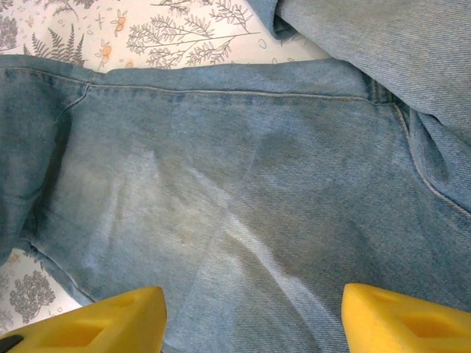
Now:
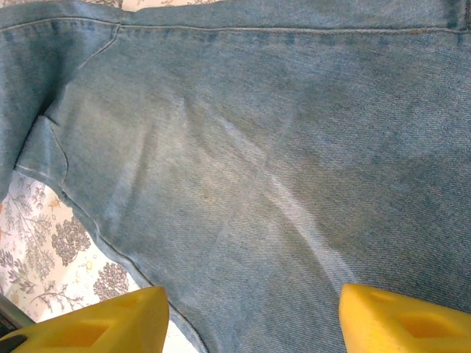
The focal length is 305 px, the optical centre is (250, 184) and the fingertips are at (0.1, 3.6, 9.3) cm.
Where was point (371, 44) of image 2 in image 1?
[312, 106]
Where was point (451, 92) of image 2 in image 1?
[374, 148]
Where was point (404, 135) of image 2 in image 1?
[341, 181]
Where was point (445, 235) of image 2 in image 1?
[376, 261]
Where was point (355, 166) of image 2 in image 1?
[302, 206]
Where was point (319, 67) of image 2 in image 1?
[273, 123]
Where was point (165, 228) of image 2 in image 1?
[145, 275]
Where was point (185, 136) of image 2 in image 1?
[157, 186]
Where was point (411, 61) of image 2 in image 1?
[343, 122]
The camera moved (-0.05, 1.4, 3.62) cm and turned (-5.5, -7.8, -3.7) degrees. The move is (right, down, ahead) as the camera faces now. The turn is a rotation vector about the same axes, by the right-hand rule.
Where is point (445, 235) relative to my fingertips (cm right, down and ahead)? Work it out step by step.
In image 1: (376, 261)
Lens distortion: too large to triangulate
Estimated depth ≈ 16.8 cm
Right of the camera ≈ 10.9 cm
Down from the camera ≈ 2.9 cm
From the fingertips = (right, down, depth) - fingertips = (10.9, 2.9, 16.8) - (0.1, 3.6, 9.3) = (10.8, -0.7, 7.5) cm
Between the fingers? no
